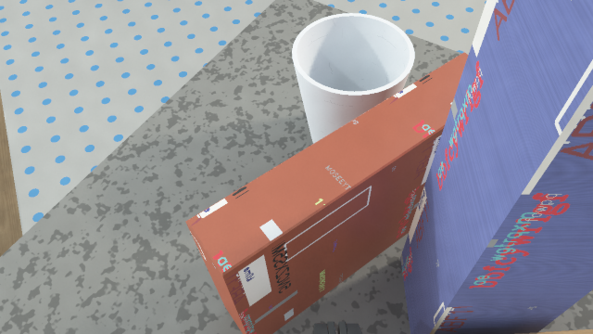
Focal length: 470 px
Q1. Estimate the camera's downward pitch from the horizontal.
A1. 54 deg

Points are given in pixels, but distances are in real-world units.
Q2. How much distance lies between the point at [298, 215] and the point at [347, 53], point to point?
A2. 179 millimetres

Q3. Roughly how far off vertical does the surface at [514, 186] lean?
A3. 0 deg

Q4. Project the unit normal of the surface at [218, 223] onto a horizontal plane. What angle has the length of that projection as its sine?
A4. 0 deg

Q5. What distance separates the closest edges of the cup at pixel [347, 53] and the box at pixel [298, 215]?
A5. 22 millimetres

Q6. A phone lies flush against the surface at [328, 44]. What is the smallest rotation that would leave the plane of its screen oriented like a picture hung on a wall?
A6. 8 deg

